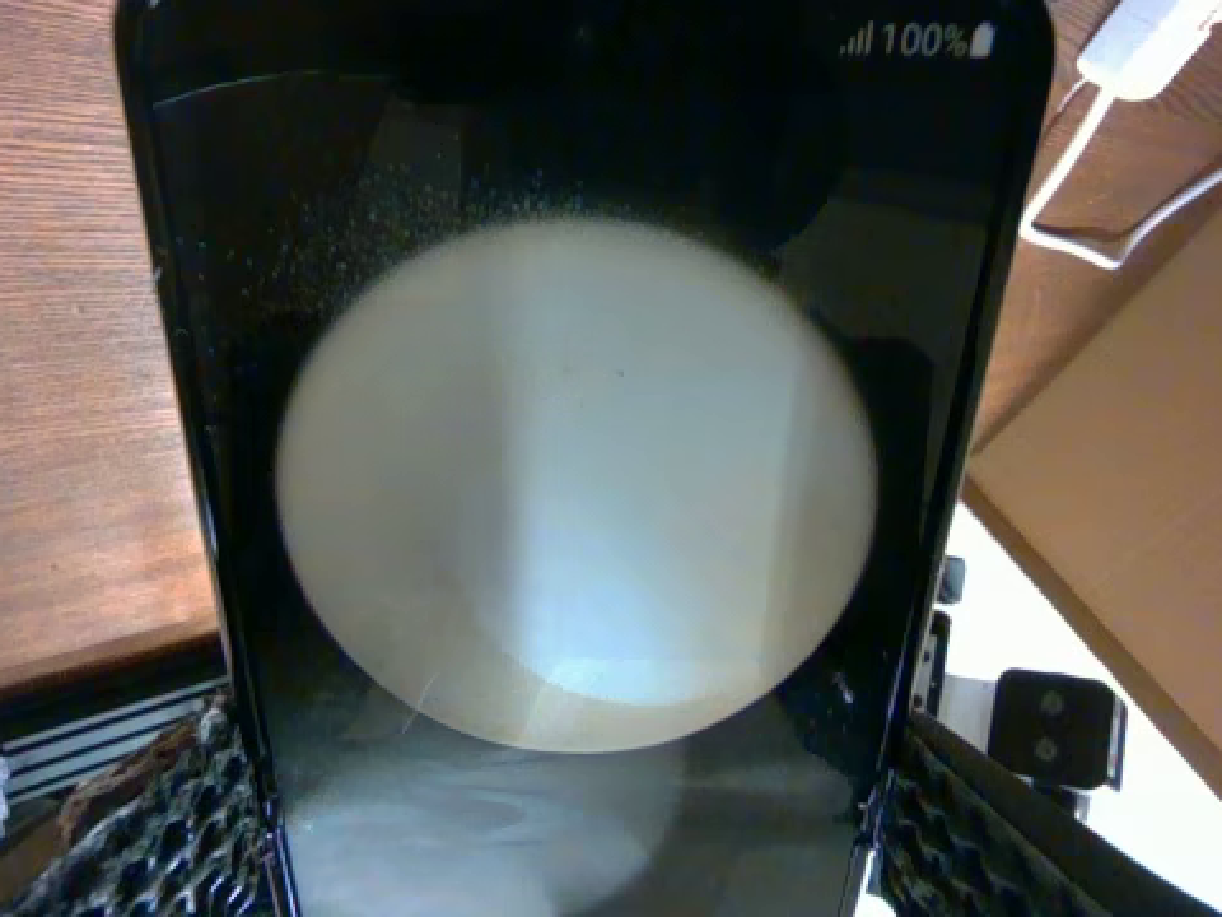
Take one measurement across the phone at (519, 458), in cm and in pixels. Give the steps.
Physical size: about 6.8 cm
Endpoints: (192, 458), (963, 458)
Size in the image = 963 - 192 = 771 px
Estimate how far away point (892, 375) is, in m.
0.070
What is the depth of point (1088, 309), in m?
0.728
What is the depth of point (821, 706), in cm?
8.3
